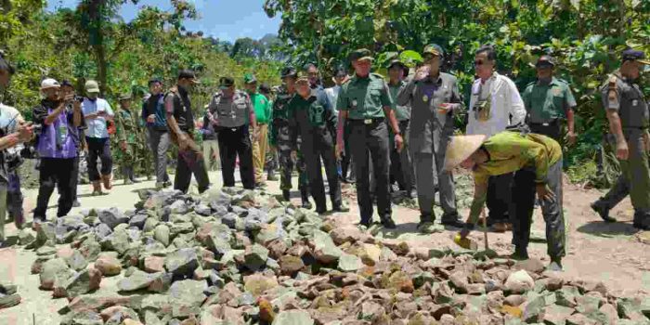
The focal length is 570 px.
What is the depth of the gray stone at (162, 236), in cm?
521.5
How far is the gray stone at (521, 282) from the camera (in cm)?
404.7
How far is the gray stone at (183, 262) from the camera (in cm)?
437.9
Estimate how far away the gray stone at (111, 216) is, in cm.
574.6
